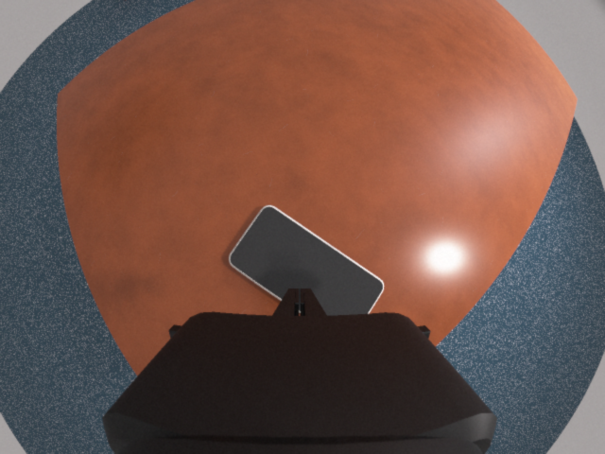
what is distance of the phone at (302,264) to the camera
In inches, please. Number only.
9.2
What is the Euclidean distance between the surface at (519,309) and the phone at (302,264)? In inches, please. Number only.
65.0
Out of the surface at (519,309) and the surface at (107,164), which is closer in?
surface at (107,164)
what depth is the surface at (86,144) at
In inches, please. Number only.
9.4
The surface at (86,144) and the surface at (459,117): distance? In inches, please. Number only.
23.2
What's the distance from my viewpoint to the surface at (459,117)? In inches, please. Number only.
11.4
